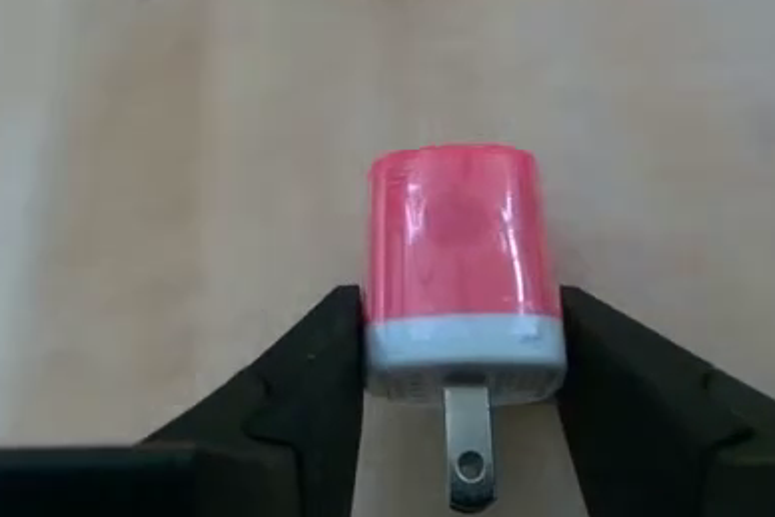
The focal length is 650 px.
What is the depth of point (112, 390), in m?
0.132
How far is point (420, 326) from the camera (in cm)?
8.6
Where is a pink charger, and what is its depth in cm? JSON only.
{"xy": [464, 336], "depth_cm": 8.5}
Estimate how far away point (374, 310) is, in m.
0.091
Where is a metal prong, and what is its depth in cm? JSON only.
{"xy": [470, 438], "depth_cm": 8.6}
